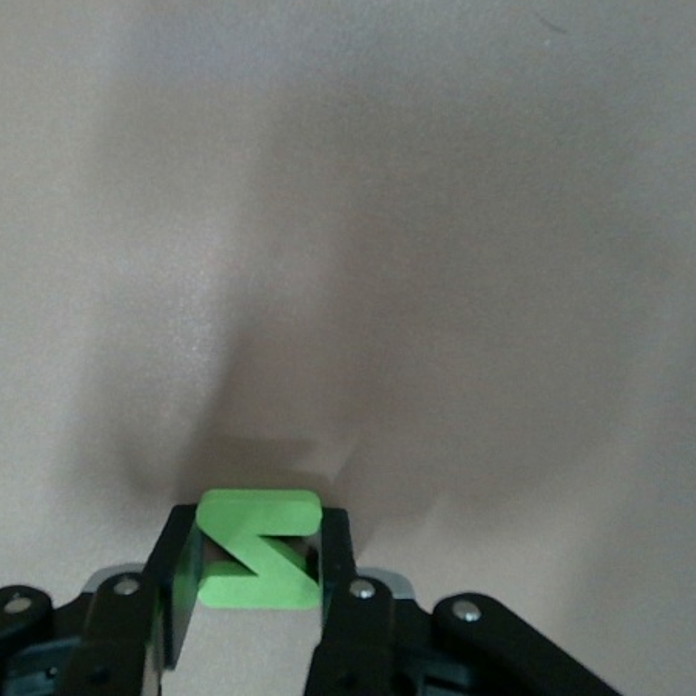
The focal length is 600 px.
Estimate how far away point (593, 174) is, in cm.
14.1
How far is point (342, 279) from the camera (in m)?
0.147
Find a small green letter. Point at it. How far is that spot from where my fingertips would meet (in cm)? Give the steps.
Where the fingertips would meet: pixel (258, 558), depth ~ 16.4 cm
Small green letter: pixel (240, 519), depth ~ 14.7 cm
Forward = object depth - fingertip depth = 14.7 - 16.4 = -1.7 cm
Right of the fingertips ~ -0.3 cm
Down from the fingertips ~ -1.6 cm
Total distance = sqrt(forward**2 + right**2 + down**2) = sqrt((-1.7)**2 + (-0.3)**2 + (-1.6)**2) = 2.4 cm
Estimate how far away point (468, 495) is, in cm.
15.4
